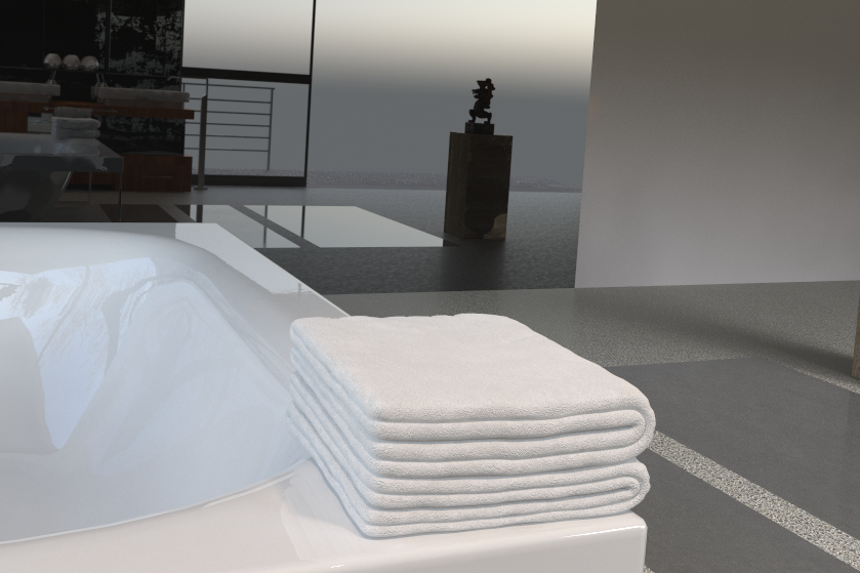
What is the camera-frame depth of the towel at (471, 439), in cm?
100.7
